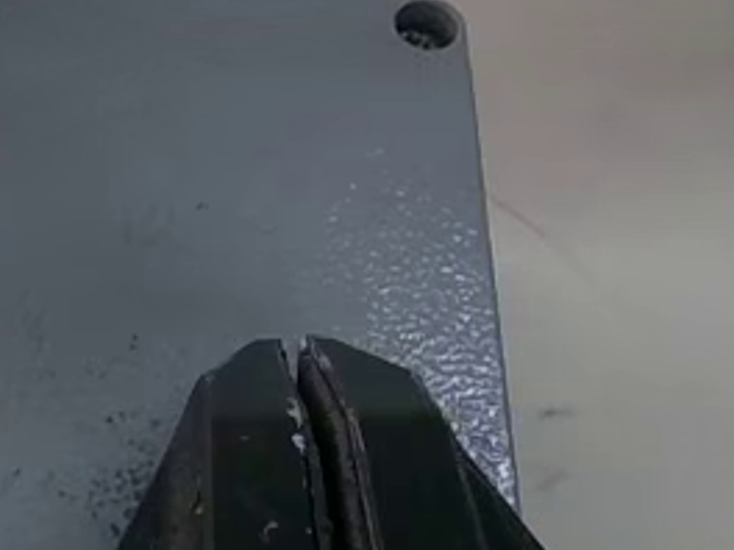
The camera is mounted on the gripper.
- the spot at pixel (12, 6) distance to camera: 11.8 centimeters
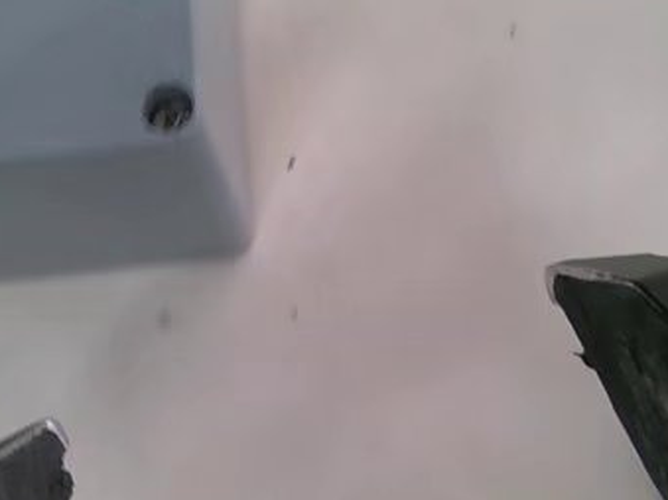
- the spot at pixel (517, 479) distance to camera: 14.1 centimeters
